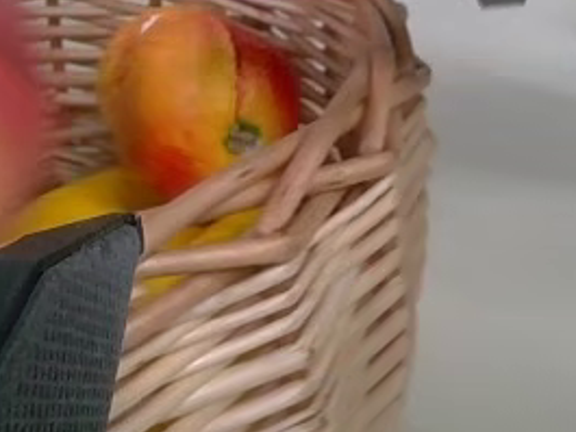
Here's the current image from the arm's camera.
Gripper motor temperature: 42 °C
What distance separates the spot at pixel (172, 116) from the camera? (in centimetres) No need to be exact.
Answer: It's 22 cm away.
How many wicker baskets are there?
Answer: There is one wicker basket.
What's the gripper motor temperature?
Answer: 42 °C
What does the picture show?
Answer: A close-up of a wicker basket holding a red-and-orange fruit with a small sticker and some yellow items, with a dark gripper finger at the lower left and a blurry pinkish-red shape at the left edge.
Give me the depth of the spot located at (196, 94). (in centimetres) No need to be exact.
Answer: It's about 22 cm away.
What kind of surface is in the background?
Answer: A plain, pale grey-white surface.
